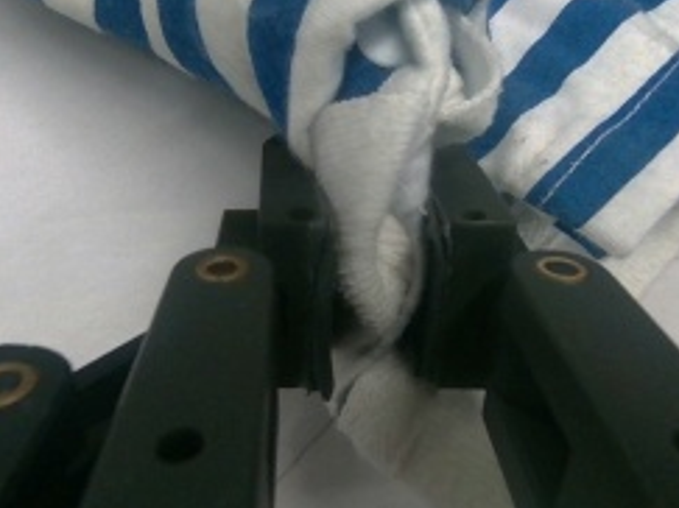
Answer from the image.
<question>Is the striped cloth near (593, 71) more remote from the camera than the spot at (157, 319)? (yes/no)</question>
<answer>yes</answer>
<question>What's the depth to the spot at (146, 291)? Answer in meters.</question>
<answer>approx. 0.105 m</answer>
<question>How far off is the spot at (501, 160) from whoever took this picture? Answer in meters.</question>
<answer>approx. 0.088 m</answer>
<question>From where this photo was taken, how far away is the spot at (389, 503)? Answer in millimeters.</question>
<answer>approx. 110 mm</answer>
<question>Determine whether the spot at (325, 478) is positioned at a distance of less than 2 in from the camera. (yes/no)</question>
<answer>no</answer>
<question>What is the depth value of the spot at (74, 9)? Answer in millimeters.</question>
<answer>approx. 96 mm</answer>
